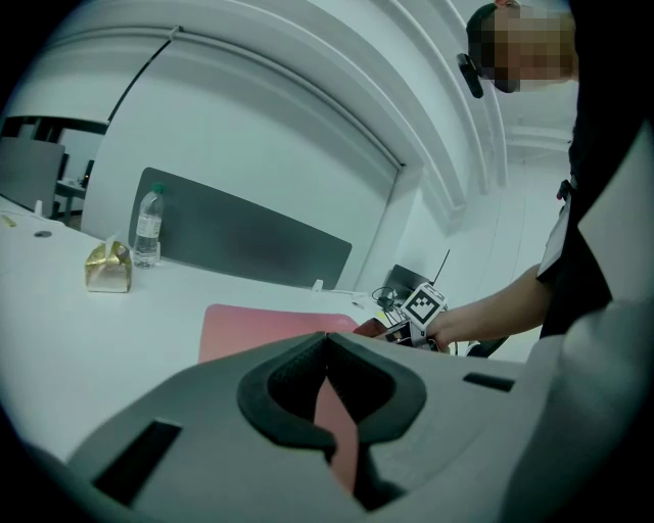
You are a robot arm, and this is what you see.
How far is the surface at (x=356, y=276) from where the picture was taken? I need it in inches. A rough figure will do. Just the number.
46
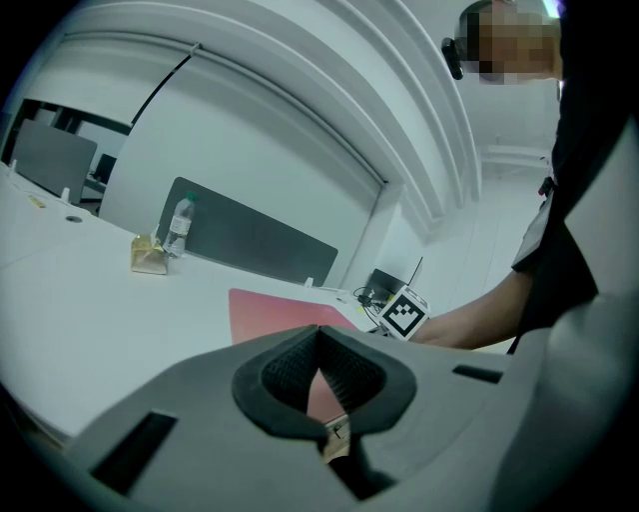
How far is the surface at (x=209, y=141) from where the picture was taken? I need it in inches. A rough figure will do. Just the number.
22
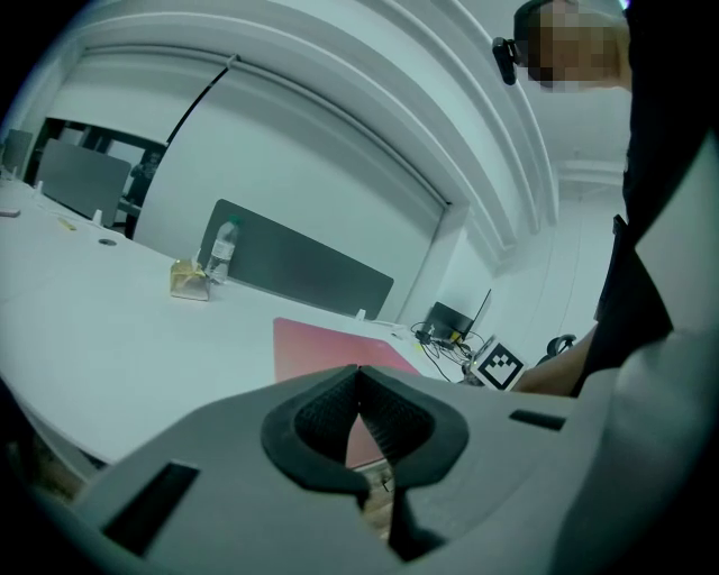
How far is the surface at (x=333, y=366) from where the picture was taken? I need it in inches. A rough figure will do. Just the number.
14
